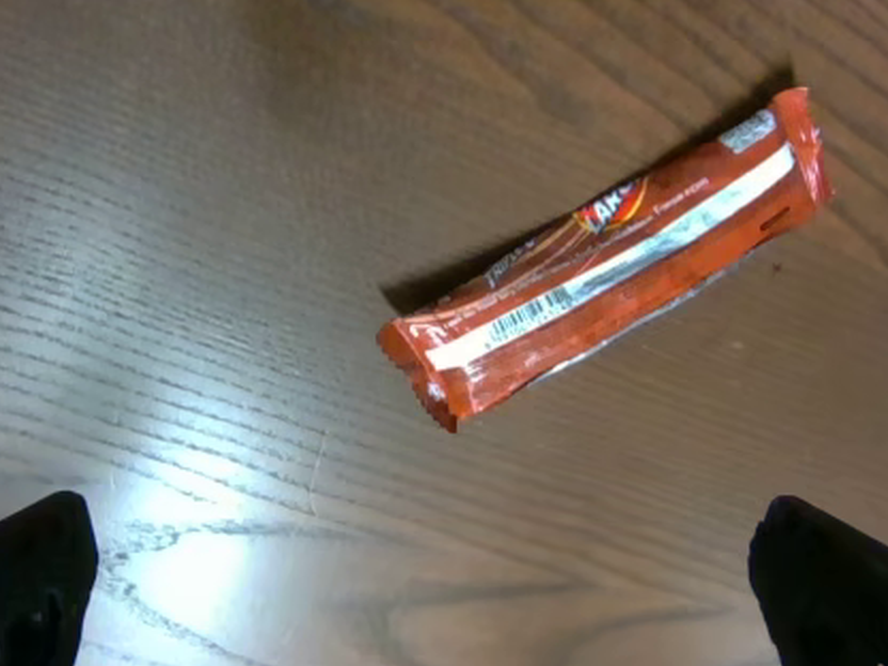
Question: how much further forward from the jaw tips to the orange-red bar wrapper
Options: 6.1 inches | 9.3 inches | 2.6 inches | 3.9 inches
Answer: 6.1 inches

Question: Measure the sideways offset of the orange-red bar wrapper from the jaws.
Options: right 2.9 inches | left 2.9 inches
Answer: right 2.9 inches

